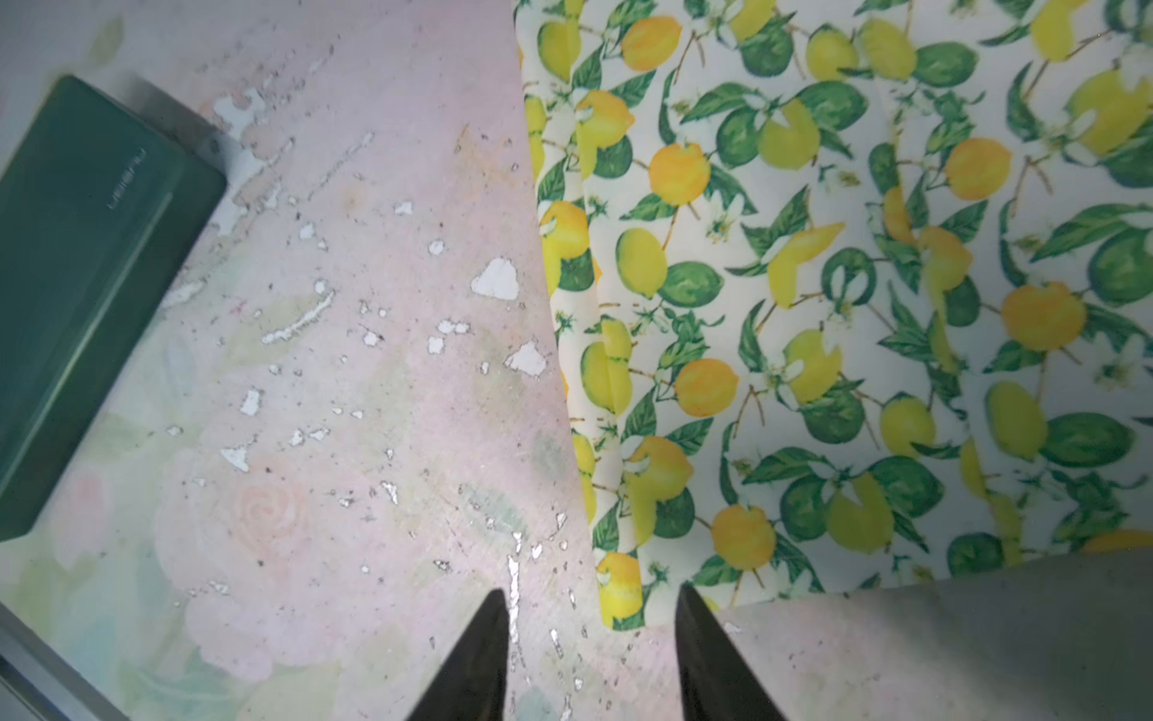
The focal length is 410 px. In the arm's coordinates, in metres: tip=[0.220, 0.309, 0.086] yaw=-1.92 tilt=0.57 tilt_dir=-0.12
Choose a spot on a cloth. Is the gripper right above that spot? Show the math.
Cloth: pixel (842, 191)
Going straight down, the gripper lands at: (604, 525)
Error right in the picture ≈ 0.093 m
Error up in the picture ≈ 0.121 m
Picture right, in the arm's axes = (cos(yaw), sin(yaw)) = (cos(-1.92), sin(-1.92)) = (-0.342, -0.940)
Picture up, in the arm's axes = (-sin(yaw), cos(yaw)) = (0.940, -0.342)
Move = error right × picture right + error up × picture up = 0.093 × (-0.342, -0.940) + 0.121 × (0.940, -0.342) = (0.082, -0.129) m
New position = tip + move = (0.220, 0.309) + (0.082, -0.129) = (0.302, 0.180) m
Distance to move = √(0.082² + (-0.129)²) = 0.153 m
Lined up (within 0.02 m)? 0.153 ≥ 0.02, so no
